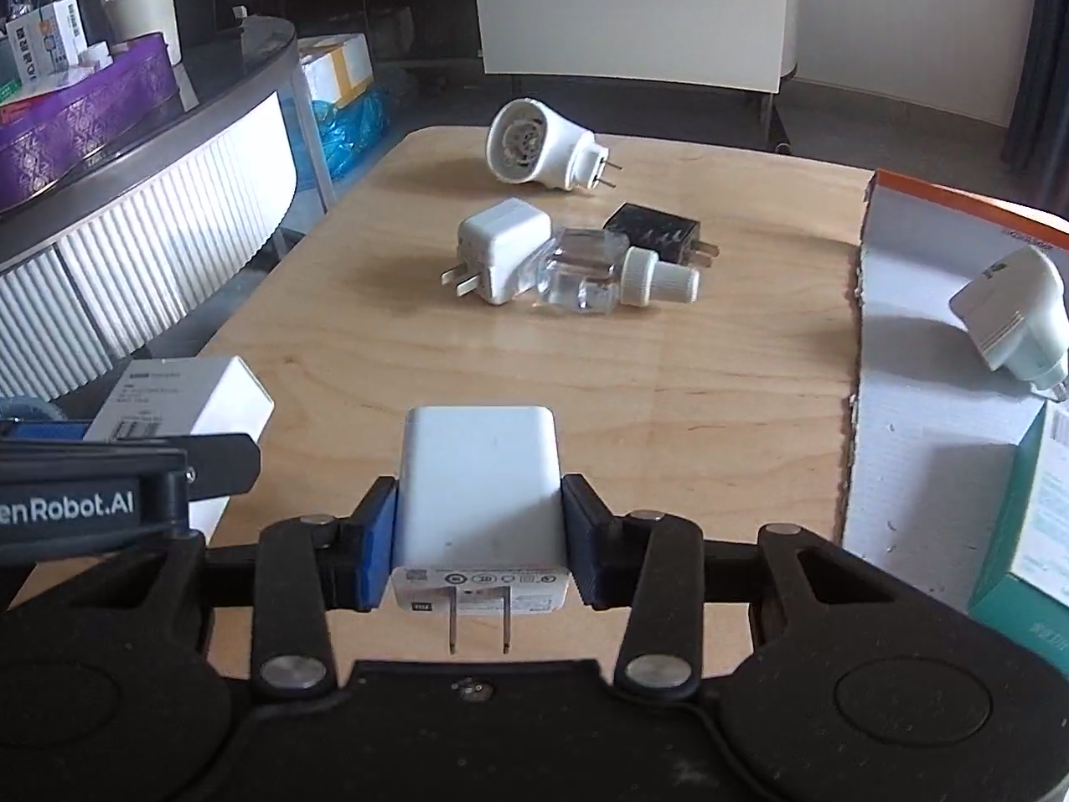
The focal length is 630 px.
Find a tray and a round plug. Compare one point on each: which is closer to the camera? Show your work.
Tray: pixel (916, 425), depth: about 21.6 cm
Round plug: pixel (539, 157), depth: about 36.2 cm
Depths: 21.6 < 36.2
Closer: tray
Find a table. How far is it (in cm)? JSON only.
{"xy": [682, 391], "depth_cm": 25.3}
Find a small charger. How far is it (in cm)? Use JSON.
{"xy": [657, 236], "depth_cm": 30.6}
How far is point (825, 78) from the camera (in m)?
1.301
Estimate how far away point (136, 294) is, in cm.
53.1
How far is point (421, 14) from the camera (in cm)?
137.8
